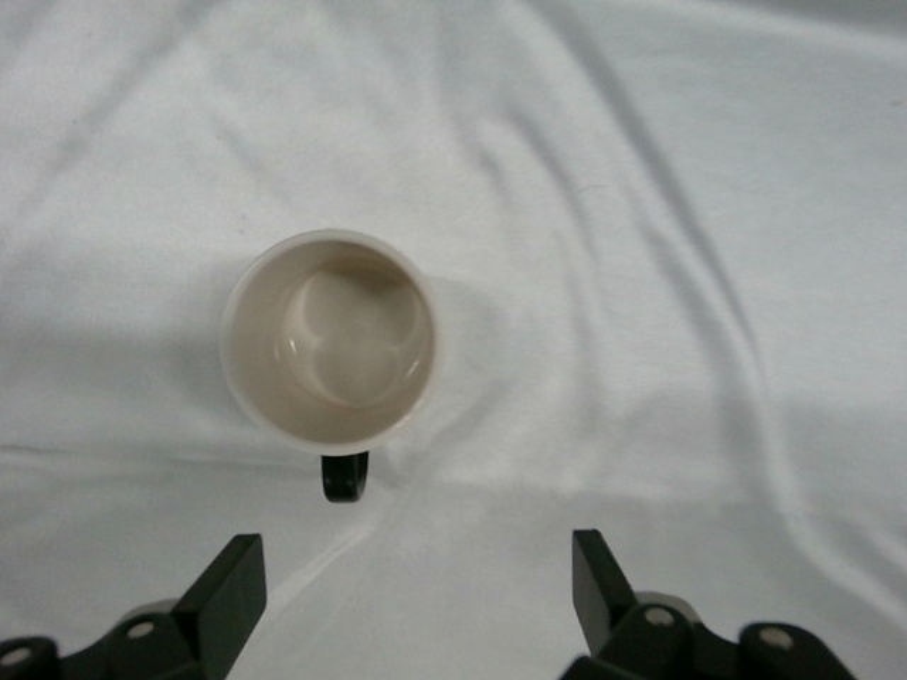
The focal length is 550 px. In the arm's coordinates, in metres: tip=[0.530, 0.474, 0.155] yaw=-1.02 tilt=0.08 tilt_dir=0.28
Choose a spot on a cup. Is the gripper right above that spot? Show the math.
Cup: pixel (329, 339)
Where the gripper would land: (430, 435)
Offset right in the picture ≈ -0.057 m
Offset up in the picture ≈ 0.057 m
Picture right, in the arm's axes = (cos(yaw), sin(yaw)) = (cos(-1.02), sin(-1.02)) = (0.523, -0.852)
Picture up, in the arm's axes = (-sin(yaw), cos(yaw)) = (0.852, 0.523)
Move = offset right × picture right + offset up × picture up = -0.057 × (0.523, -0.852) + 0.057 × (0.852, 0.523) = (0.019, 0.078) m
Target = tip + move = (0.530, 0.474) + (0.019, 0.078) = (0.549, 0.552) m
Length of the move = √(0.019² + 0.078²) = 0.080 m
Lined up (within 0.02 m)? 0.080 ≥ 0.02, so no
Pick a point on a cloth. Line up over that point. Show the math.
Cloth: pixel (644, 197)
Where the gripper would land: (430, 435)
Offset right in the picture ≈ 0.126 m
Offset up in the picture ≈ 0.136 m
Picture right, in the arm's axes = (cos(yaw), sin(yaw)) = (cos(-1.02), sin(-1.02)) = (0.523, -0.852)
Picture up, in the arm's axes = (-sin(yaw), cos(yaw)) = (0.852, 0.523)
Move = offset right × picture right + offset up × picture up = 0.126 × (0.523, -0.852) + 0.136 × (0.852, 0.523) = (0.182, -0.036) m
Target = tip + move = (0.530, 0.474) + (0.182, -0.036) = (0.712, 0.438) m
Length of the move = √(0.182² + (-0.036)²) = 0.186 m
Already lined up (within 0.02 m)? 0.186 ≥ 0.02, so no
